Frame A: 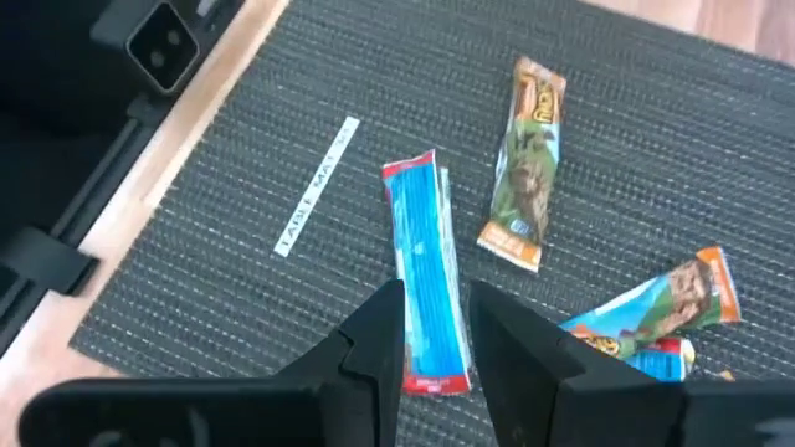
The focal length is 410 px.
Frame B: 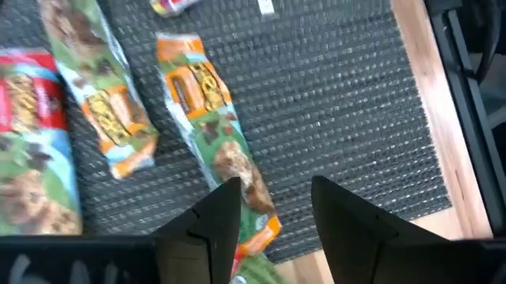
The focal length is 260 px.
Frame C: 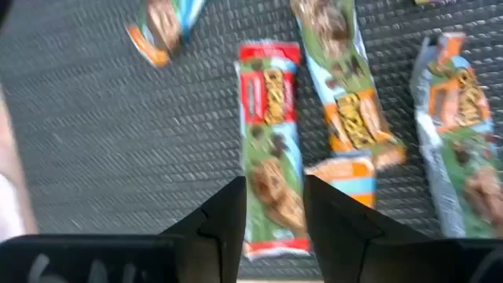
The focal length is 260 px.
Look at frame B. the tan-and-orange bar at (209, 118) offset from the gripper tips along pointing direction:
5 cm
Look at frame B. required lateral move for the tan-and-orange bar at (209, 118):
left
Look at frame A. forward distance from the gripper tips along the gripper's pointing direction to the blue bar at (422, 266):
12 cm
